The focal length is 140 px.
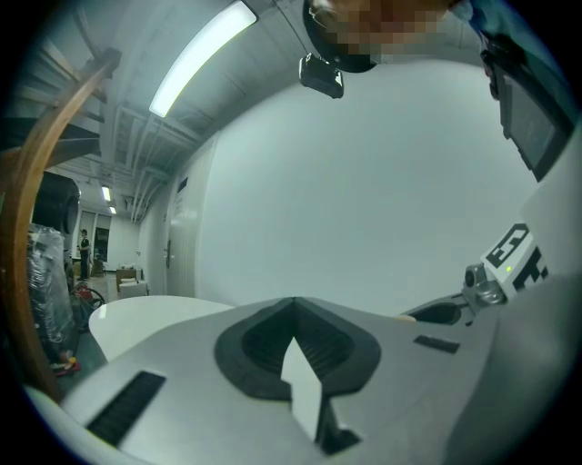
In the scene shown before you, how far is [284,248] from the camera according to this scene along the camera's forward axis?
494 mm

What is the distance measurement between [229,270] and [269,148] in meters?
0.621

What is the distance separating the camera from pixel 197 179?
93.1 cm

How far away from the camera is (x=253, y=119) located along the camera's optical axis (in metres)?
0.688

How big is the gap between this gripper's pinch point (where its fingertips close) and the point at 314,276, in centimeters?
33.9

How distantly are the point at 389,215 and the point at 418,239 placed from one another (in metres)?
0.107

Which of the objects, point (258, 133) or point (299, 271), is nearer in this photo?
point (299, 271)

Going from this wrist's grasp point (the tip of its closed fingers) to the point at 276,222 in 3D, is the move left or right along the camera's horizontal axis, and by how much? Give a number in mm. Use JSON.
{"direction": "left", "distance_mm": 66}

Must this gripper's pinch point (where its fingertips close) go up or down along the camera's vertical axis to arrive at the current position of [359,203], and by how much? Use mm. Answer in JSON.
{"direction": "up", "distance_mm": 136}

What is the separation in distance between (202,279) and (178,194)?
96.7 cm

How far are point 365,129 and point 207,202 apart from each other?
0.916 meters

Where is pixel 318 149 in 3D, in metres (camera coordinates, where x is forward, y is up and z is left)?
(0.466, 0.309, -0.100)

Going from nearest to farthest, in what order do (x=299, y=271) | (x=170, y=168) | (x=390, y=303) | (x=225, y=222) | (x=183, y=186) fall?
1. (x=390, y=303)
2. (x=299, y=271)
3. (x=225, y=222)
4. (x=183, y=186)
5. (x=170, y=168)

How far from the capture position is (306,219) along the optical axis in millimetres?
462

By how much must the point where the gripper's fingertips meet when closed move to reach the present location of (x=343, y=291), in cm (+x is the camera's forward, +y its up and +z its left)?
(27.1, -13.1, -14.7)

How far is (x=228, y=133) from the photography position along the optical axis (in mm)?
802

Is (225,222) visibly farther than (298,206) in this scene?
Yes

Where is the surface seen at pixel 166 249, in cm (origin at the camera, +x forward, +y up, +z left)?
(118.2, -19.8, 136.5)

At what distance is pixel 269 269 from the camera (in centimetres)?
51.6

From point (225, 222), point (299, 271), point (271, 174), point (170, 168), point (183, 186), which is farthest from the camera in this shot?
point (170, 168)

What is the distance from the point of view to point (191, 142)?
109.5cm

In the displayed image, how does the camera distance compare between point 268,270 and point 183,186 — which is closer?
point 268,270

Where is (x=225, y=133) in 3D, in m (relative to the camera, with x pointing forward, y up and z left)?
(0.819, 0.711, 0.482)

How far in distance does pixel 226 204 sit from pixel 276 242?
38.7cm

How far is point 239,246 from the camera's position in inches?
23.92

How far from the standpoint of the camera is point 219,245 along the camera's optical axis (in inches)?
26.95

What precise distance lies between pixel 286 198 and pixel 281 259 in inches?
9.03
